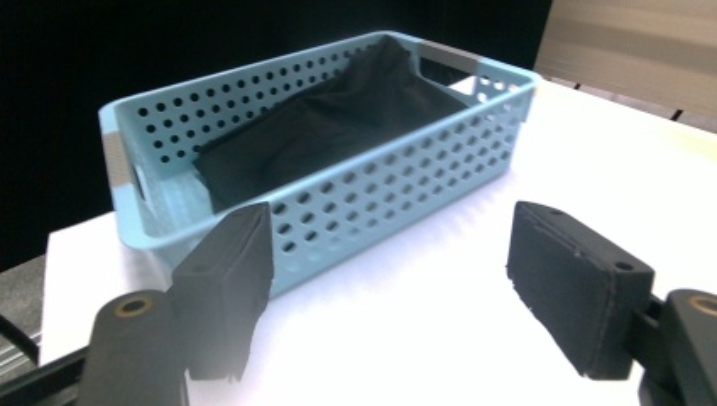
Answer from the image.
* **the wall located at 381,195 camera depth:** 24.4 cm
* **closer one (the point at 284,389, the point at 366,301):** The point at 284,389
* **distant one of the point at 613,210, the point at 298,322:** The point at 613,210
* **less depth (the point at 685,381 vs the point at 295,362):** The point at 685,381
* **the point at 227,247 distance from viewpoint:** 7.4 cm
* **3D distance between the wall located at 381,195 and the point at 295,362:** 11.5 cm
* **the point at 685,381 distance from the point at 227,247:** 7.8 cm
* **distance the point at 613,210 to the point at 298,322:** 24.7 cm
